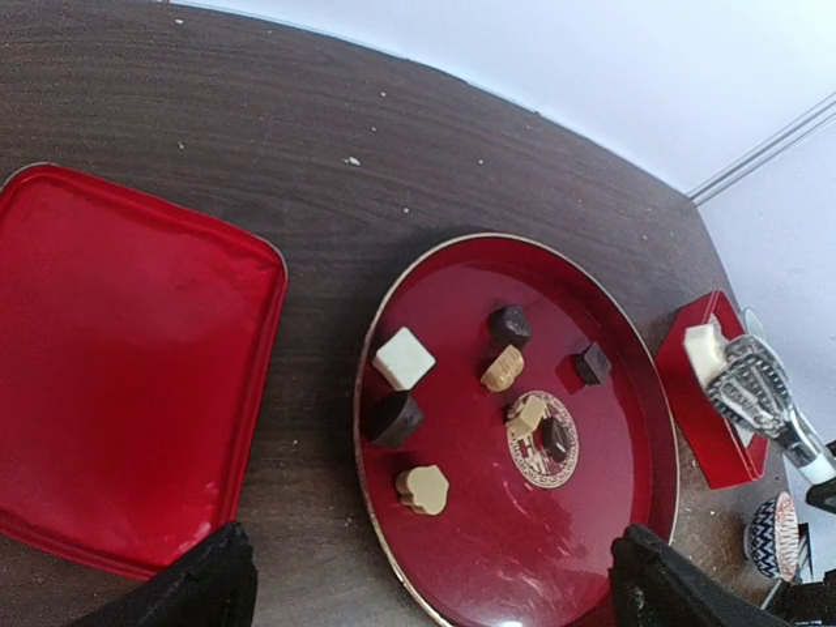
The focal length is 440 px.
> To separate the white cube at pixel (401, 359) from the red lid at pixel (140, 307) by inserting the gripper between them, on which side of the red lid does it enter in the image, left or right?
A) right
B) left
A
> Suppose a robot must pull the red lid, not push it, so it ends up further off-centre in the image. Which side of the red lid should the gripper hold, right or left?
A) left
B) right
A
